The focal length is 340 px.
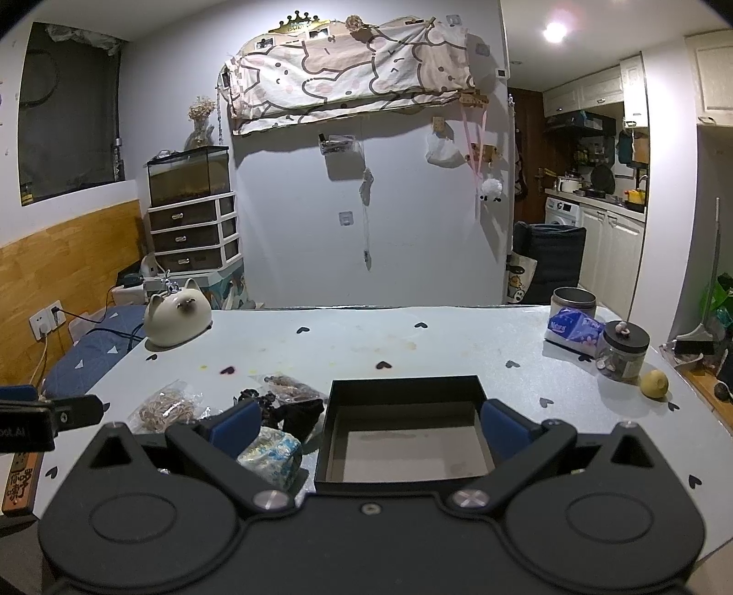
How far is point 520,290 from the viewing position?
1.446 meters

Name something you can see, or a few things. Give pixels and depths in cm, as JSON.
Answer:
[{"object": "empty black box", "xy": [405, 430], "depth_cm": 44.9}]

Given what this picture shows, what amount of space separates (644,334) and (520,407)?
0.292 meters

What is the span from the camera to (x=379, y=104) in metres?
1.094

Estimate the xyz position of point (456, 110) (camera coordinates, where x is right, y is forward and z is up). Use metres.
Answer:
(0.316, 1.102, 0.789)

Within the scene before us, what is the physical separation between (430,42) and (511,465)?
55.82 inches

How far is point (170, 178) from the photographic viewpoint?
1097 mm

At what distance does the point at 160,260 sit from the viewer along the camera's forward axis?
119.4 centimetres

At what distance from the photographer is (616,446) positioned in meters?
0.064

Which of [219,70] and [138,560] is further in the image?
[219,70]

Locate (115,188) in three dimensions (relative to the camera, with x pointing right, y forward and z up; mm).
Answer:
(-1182, 1143, 593)

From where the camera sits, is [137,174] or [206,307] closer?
[206,307]

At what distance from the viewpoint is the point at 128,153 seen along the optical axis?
1.192 metres

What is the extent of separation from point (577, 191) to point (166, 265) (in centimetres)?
303.6

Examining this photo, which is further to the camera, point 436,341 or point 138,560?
point 436,341

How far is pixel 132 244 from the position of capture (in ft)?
4.223

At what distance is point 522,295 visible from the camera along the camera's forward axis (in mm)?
1450

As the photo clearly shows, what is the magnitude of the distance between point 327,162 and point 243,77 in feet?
1.743
